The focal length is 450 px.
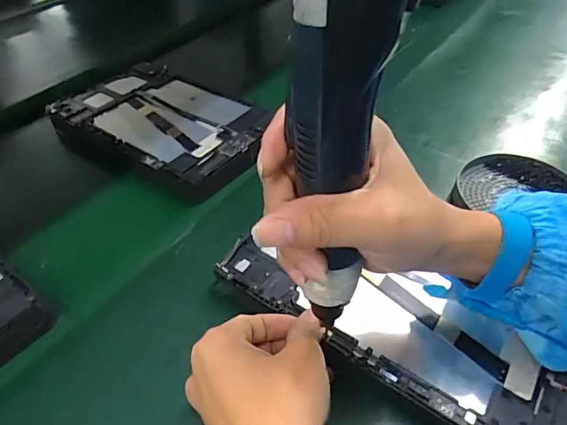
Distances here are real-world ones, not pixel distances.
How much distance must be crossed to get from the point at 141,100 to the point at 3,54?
56.4 cm

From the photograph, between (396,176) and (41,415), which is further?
(41,415)

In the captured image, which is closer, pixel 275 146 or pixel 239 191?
pixel 275 146

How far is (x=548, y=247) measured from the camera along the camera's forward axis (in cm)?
24.3

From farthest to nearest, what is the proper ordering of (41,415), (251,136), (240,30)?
(240,30), (251,136), (41,415)

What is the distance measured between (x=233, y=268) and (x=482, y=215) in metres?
0.175

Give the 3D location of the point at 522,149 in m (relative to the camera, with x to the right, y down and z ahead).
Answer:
(0.640, -0.170, 1.201)

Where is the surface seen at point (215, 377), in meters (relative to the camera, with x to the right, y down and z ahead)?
(-0.035, 0.086, 0.231)

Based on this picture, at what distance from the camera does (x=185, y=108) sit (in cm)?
52.5

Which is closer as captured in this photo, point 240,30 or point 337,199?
point 337,199

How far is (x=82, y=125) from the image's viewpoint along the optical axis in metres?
0.489

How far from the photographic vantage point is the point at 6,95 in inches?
39.37

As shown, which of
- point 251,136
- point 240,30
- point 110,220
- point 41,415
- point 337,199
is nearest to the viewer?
point 337,199

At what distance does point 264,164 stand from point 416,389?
0.562ft

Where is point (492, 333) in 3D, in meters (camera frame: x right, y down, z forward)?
(0.140, 0.081, 0.300)

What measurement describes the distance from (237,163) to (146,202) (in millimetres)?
98

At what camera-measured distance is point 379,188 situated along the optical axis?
20.5 cm

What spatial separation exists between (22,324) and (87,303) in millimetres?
47

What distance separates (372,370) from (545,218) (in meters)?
0.135

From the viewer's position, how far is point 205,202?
422mm

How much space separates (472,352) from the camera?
29.1 cm

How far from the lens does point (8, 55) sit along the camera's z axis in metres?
0.890

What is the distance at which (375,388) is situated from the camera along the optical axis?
0.289 metres
